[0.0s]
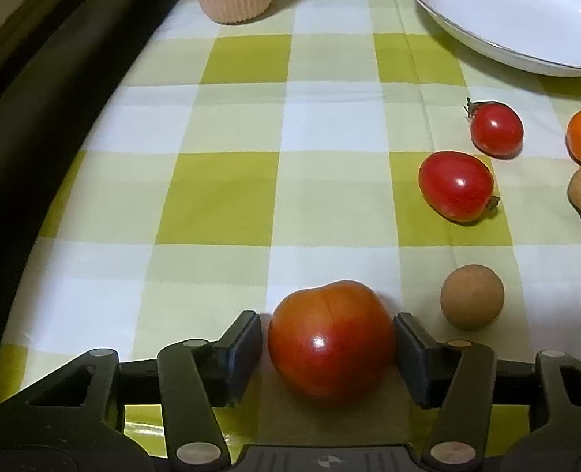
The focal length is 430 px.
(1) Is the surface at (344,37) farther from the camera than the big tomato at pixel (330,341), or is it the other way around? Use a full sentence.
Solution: Out of the surface at (344,37) and the big tomato at pixel (330,341), the one further from the camera is the surface at (344,37).
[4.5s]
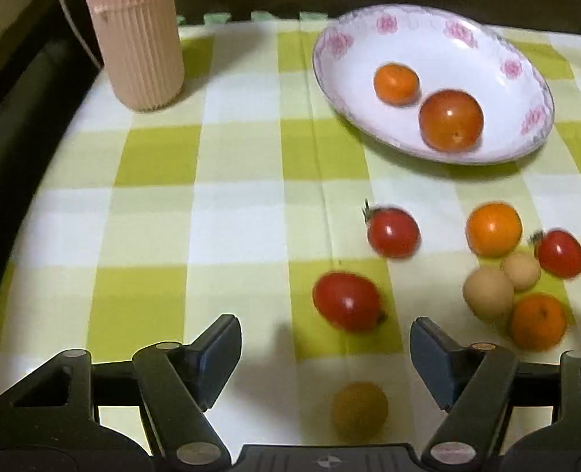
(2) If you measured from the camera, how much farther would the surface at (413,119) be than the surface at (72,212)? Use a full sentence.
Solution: Relative to the camera, the surface at (413,119) is deeper than the surface at (72,212) by 3.8 cm.
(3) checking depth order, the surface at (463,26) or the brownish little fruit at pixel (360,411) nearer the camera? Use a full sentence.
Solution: Checking the surface at (463,26) against the brownish little fruit at pixel (360,411), the one with less depth is the brownish little fruit at pixel (360,411).
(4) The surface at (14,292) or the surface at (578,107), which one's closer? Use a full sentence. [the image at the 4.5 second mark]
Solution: Between the surface at (578,107) and the surface at (14,292), the one closer to the camera is the surface at (14,292).
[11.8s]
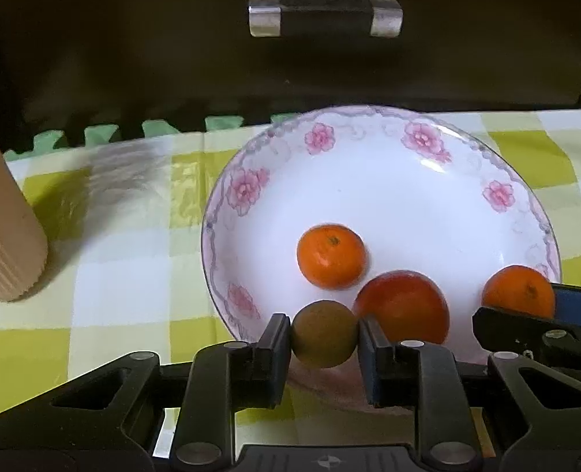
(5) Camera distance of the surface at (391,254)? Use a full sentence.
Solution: The photo places the surface at (391,254) at a depth of 23.0 cm.
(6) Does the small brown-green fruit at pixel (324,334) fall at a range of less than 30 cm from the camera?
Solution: yes
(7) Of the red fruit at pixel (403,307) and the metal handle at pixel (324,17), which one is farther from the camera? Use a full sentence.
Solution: Comparing the metal handle at pixel (324,17) with the red fruit at pixel (403,307), the object at greater depth is the metal handle.
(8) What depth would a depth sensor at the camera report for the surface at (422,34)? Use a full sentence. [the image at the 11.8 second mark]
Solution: The distance between the lens and the surface at (422,34) is 25.4 cm.
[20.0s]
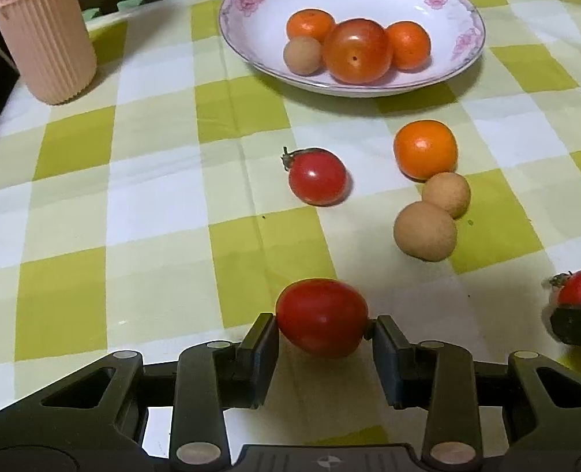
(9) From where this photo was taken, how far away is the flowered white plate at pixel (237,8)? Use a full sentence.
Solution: Seen from the camera, the flowered white plate at pixel (237,8) lies at a depth of 27.8 cm.
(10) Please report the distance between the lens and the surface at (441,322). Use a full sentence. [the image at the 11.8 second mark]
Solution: Relative to the camera, the surface at (441,322) sits at a depth of 17.2 cm.
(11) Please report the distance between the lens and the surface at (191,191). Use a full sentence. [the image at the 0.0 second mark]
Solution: In camera coordinates, the surface at (191,191) has a depth of 21.2 cm.
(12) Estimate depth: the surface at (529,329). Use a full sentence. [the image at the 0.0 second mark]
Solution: The photo places the surface at (529,329) at a depth of 16.0 cm.
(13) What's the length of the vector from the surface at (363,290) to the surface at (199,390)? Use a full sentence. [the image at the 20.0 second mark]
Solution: The vector from the surface at (363,290) to the surface at (199,390) has a length of 12.5 cm.
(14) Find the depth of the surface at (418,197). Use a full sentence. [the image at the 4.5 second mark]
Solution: The camera sees the surface at (418,197) at a depth of 26.5 cm.
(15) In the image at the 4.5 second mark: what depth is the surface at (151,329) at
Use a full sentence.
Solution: The surface at (151,329) has a depth from the camera of 21.7 cm.
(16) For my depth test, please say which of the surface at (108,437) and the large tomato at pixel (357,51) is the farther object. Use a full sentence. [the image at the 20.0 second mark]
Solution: Of the surface at (108,437) and the large tomato at pixel (357,51), the more distant from the viewpoint is the large tomato at pixel (357,51).
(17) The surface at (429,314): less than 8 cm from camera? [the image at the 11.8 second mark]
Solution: no
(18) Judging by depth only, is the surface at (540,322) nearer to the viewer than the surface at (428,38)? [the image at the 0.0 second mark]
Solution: yes
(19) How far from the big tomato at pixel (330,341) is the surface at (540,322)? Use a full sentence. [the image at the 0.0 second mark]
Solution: The straight-line distance between the surface at (540,322) and the big tomato at pixel (330,341) is 10.2 cm.
